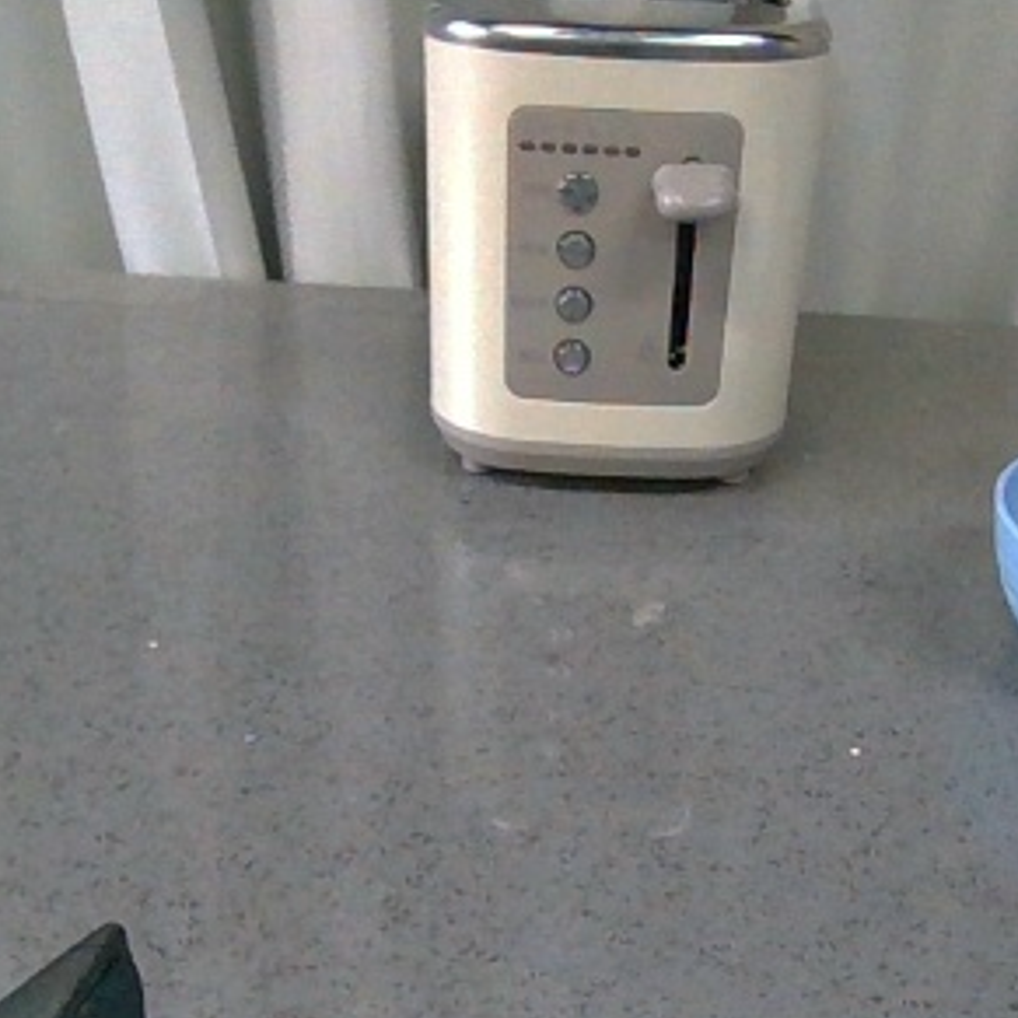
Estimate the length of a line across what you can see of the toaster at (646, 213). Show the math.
Real size ≈ 14.0 cm
Endpoints: (432, 206), (807, 220)
Size in the image = sqrt((807 - 432)^2 + (220 - 206)^2) = 375 px
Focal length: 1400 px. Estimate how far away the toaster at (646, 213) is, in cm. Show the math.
Depth = focal length * real size / size in the image = 1400 * 14.0 / 375 = 52.3 cm
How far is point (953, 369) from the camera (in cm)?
72.0
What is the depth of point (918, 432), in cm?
64.6
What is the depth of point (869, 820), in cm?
40.3
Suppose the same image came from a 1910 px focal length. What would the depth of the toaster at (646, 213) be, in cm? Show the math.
Depth = focal length * real size / size in the image = 1910 * 14.0 / 375 = 71.3 cm
